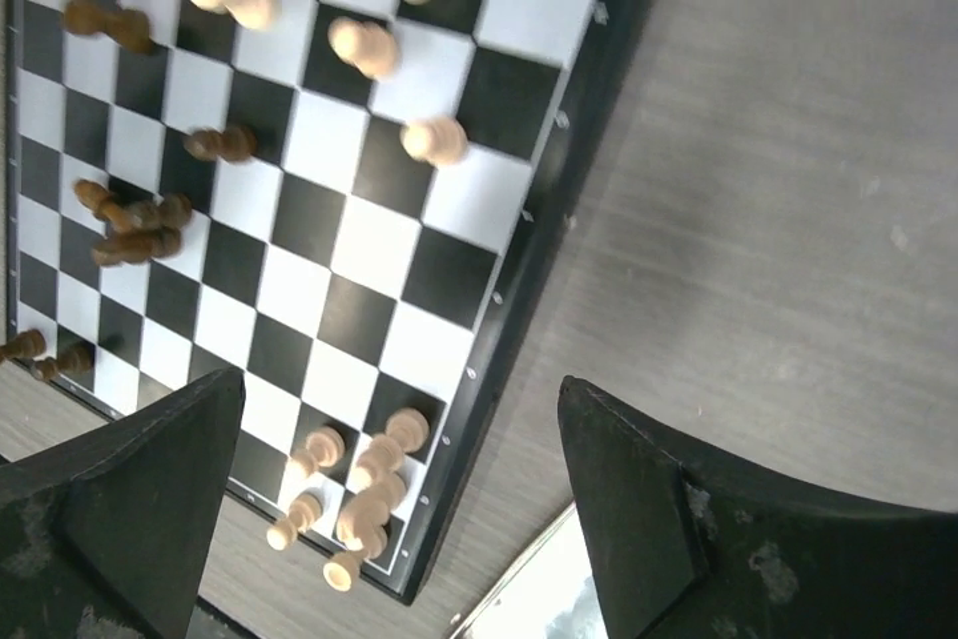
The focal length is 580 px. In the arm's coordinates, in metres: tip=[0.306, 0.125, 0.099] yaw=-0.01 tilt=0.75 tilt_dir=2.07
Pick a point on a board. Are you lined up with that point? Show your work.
Board: at (351, 282)
Where the gripper would land if it went straight down: (480, 323)
Error right in the image ≈ -0.054 m
Error up in the image ≈ 0.011 m
Image right, in the arm's axes = (cos(yaw), sin(yaw)) = (cos(-0.01), sin(-0.01)) = (1.000, -0.010)
Image up, in the arm's axes = (-sin(yaw), cos(yaw)) = (0.010, 1.000)
Move = error right × image right + error up × image up = -0.054 × (1.000, -0.010) + 0.011 × (0.010, 1.000) = (-0.054, 0.012) m
Target = tip + move = (0.306, 0.125) + (-0.054, 0.012) = (0.252, 0.137) m
Distance to move = √((-0.054)² + 0.012²) = 0.055 m
Lined up (within 0.02 m)? 0.055 ≥ 0.02, so no
